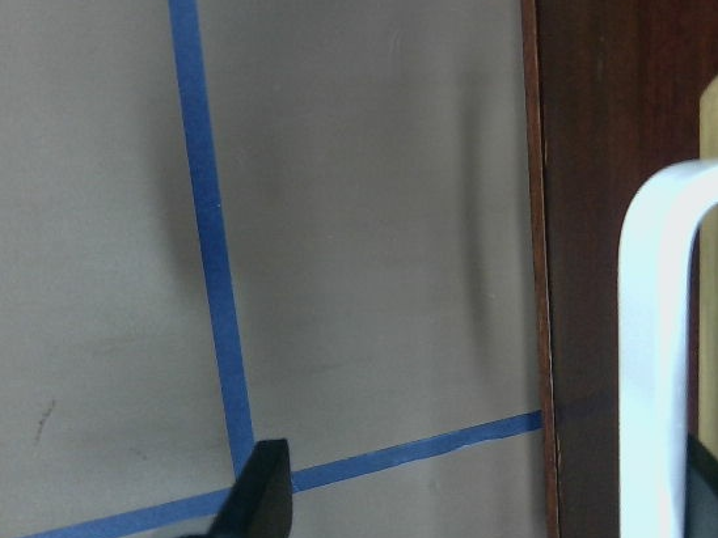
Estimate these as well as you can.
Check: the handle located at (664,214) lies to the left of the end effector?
no
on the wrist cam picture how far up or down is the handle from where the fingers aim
6.5 cm up
